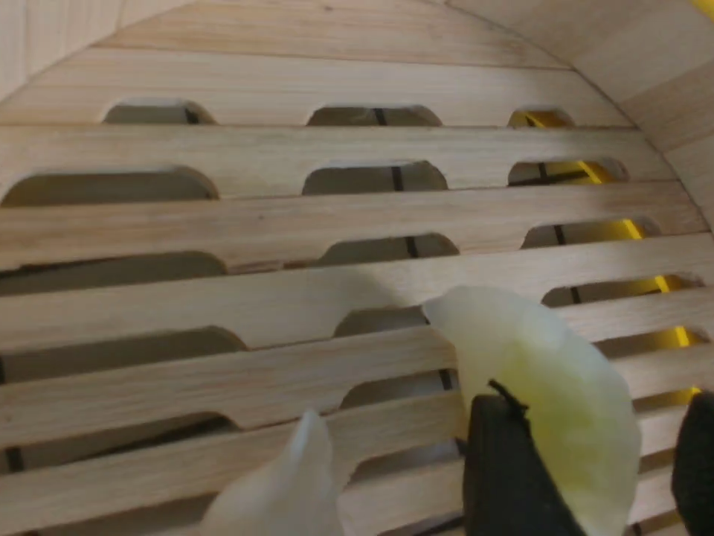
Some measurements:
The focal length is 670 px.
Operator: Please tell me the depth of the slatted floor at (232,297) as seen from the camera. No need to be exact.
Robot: Roughly 0.12 meters.
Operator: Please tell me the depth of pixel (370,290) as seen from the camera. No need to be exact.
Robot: Roughly 0.13 meters.
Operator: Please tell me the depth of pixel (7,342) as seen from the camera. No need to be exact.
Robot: Roughly 0.10 meters.
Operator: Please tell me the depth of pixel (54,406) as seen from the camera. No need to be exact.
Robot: Roughly 0.10 meters.
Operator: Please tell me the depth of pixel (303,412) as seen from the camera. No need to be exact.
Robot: Roughly 0.12 meters.
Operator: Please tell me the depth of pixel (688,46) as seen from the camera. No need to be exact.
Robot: Roughly 0.14 meters.
